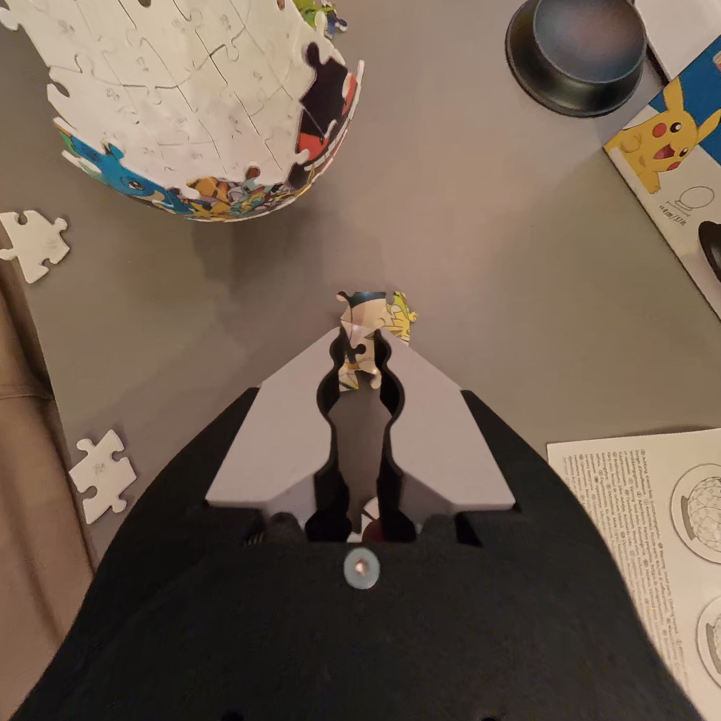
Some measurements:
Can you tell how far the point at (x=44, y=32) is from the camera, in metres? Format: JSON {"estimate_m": 0.119}
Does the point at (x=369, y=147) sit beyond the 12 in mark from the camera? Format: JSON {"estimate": false}
